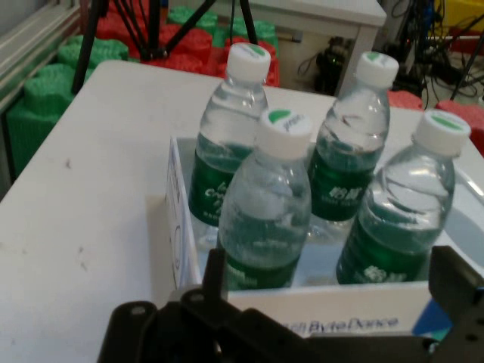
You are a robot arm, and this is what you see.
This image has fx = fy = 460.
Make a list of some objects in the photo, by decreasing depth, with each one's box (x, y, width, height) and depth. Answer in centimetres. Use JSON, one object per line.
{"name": "white table", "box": [170, 0, 216, 94], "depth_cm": 122.6}
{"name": "green plastic block", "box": [167, 6, 51, 30], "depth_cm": 113.3}
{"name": "red plastic block", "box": [160, 24, 52, 40], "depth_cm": 101.8}
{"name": "red plastic block", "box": [141, 54, 62, 19], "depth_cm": 92.0}
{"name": "green plastic block", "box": [57, 36, 71, 33], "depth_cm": 90.6}
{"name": "black tripod", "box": [72, 0, 185, 95], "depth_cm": 89.0}
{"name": "green plastic block", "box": [7, 64, 68, 112], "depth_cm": 75.0}
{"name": "white table", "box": [0, 61, 333, 302], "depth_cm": 43.7}
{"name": "plastic water bottle", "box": [309, 52, 90, 188], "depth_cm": 39.9}
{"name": "plastic water bottle", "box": [189, 43, 82, 206], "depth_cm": 36.7}
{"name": "white cardboard box", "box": [167, 138, 317, 199], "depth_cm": 34.6}
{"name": "plastic water bottle", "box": [337, 110, 133, 174], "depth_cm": 32.2}
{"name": "plastic water bottle", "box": [218, 110, 94, 180], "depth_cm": 28.2}

